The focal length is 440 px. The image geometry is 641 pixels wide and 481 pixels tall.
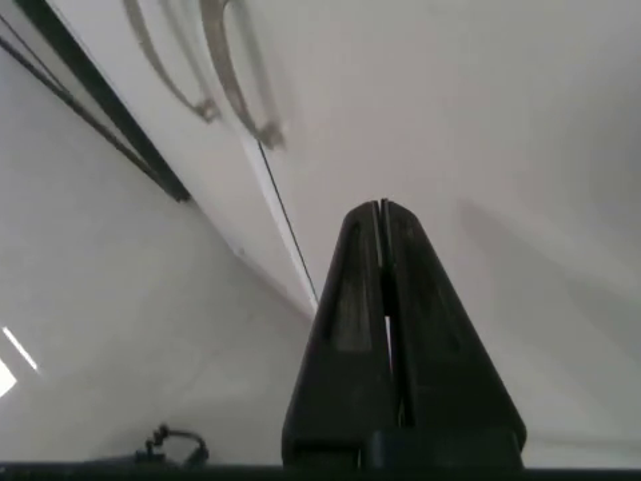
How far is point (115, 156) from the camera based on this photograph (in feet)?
3.774

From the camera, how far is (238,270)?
99.1cm

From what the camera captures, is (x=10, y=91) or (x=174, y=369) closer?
(x=174, y=369)

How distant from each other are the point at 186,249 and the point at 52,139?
524 millimetres

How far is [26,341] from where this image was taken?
1.006 meters

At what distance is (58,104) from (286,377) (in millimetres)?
986

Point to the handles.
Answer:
(221, 60)

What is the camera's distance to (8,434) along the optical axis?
0.936 m

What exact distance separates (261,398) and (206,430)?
122 mm

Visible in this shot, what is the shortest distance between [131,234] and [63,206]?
0.686ft

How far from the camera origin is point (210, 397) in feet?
2.962

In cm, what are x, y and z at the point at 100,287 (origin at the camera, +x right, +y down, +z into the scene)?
(-49.9, 10.8, 102.6)

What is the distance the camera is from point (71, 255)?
1067 millimetres

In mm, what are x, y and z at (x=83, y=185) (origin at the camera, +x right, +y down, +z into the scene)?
(-594, -140, 1134)

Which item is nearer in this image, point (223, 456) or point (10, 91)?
point (223, 456)

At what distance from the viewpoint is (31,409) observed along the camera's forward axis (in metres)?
0.948

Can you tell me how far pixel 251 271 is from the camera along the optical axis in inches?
38.77

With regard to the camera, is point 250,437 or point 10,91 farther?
point 10,91
